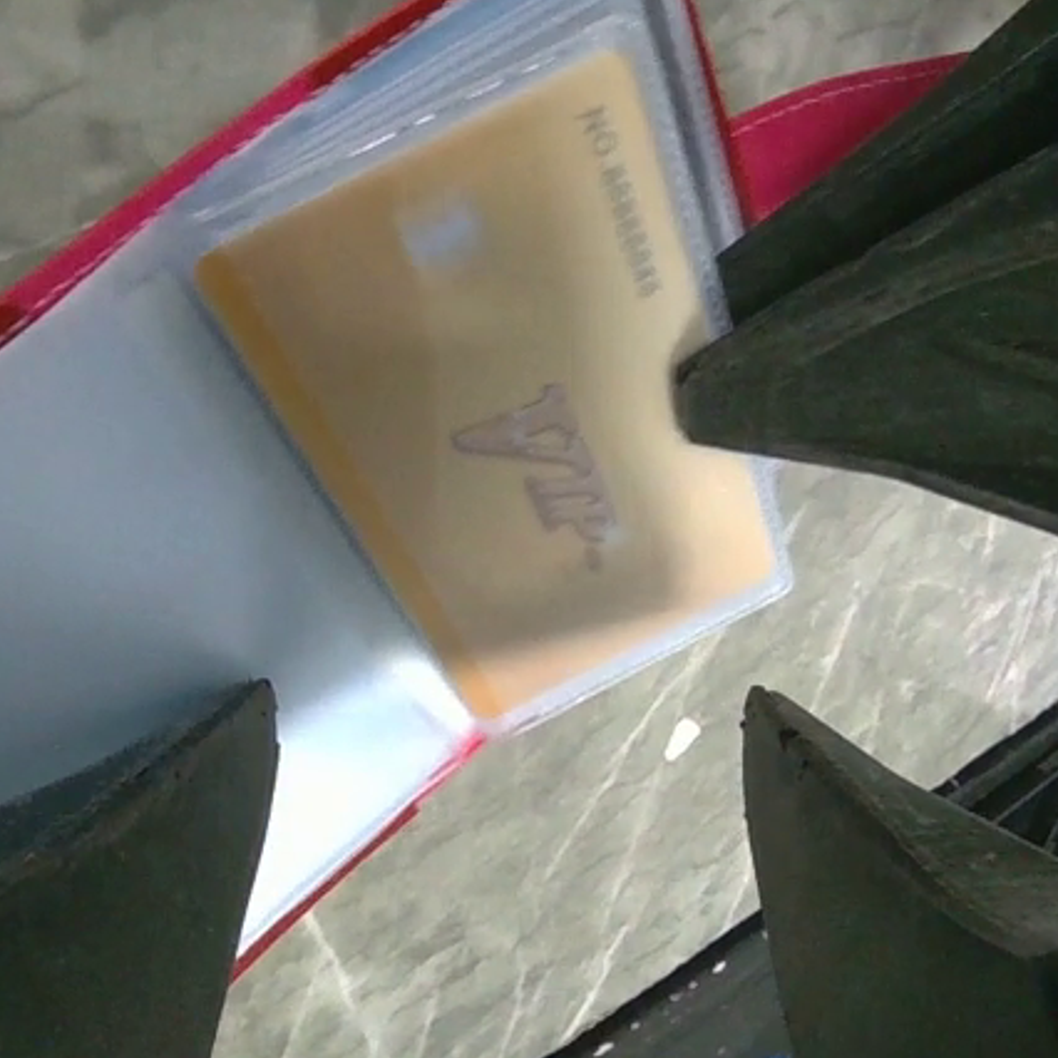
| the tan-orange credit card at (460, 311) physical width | 57 mm |
